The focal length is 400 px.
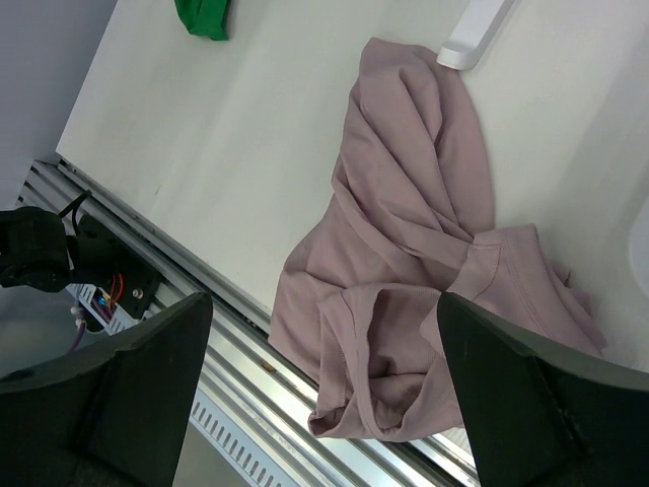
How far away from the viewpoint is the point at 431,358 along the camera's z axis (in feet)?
1.052

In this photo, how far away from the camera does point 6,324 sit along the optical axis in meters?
0.669

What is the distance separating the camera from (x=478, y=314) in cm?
11.7

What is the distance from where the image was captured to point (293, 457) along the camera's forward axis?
395mm

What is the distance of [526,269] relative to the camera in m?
0.288

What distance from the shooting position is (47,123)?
0.685 meters

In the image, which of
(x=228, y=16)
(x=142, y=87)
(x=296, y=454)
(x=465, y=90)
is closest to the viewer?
(x=465, y=90)

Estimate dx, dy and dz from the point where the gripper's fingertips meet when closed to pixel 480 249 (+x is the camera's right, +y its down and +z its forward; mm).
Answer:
(119, -19, 158)

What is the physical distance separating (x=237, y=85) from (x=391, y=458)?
44.8cm

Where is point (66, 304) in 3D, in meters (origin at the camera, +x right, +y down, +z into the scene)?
(-0.399, 0.087, 0.598)

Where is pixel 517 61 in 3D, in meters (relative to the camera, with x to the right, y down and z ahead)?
(0.165, -0.163, 0.343)

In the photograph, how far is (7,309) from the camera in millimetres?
673

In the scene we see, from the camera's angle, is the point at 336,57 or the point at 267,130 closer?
the point at 336,57

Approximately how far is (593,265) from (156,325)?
1.031 ft

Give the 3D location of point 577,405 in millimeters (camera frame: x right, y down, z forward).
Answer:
(42, 27, 67)

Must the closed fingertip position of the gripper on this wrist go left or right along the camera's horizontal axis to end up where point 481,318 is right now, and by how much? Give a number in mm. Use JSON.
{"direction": "right", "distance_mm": 45}

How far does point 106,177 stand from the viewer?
598 mm

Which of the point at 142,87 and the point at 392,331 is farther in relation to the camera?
the point at 142,87

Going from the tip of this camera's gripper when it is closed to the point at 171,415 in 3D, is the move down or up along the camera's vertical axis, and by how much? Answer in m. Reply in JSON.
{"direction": "down", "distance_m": 0.028}

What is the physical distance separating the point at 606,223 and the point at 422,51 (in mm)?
227

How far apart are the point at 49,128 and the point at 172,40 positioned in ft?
1.016

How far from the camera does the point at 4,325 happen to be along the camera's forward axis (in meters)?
0.672

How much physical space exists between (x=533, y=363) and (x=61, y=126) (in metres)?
0.850

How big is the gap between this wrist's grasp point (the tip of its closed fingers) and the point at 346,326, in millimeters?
208

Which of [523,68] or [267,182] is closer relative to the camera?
[523,68]

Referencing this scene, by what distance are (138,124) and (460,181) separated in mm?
472

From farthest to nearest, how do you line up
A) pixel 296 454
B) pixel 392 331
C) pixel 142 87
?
pixel 142 87, pixel 296 454, pixel 392 331
